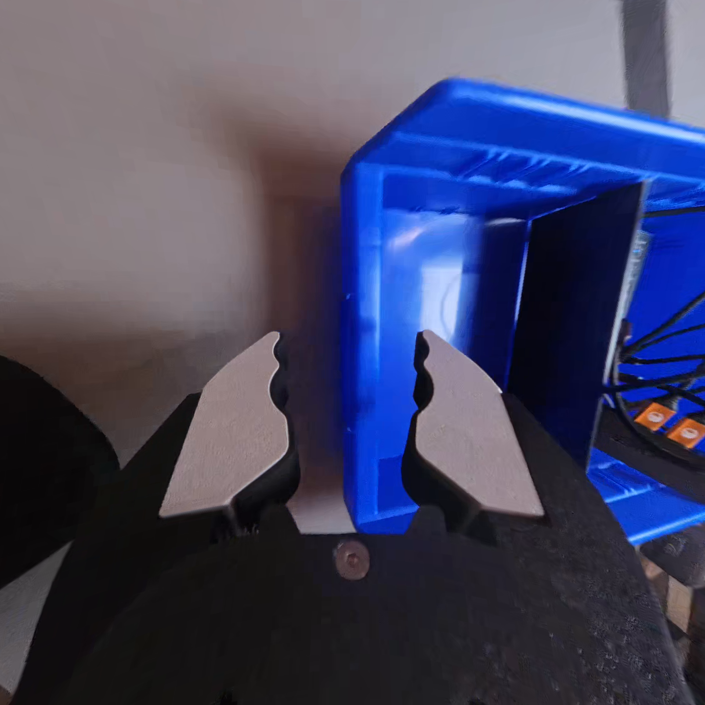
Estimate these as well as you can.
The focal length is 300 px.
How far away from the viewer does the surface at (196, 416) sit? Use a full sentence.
From the lens, the surface at (196, 416) is about 3.3 inches away.
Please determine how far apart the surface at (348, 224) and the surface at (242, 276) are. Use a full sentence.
The distance separating the surface at (348, 224) and the surface at (242, 276) is roughly 2.9 inches.
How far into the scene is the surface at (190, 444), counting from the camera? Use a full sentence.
From where the picture was taken, the surface at (190, 444) is about 2.9 inches away.
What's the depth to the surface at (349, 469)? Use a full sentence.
Along the camera's viewing axis, the surface at (349, 469) is 7.1 inches out.
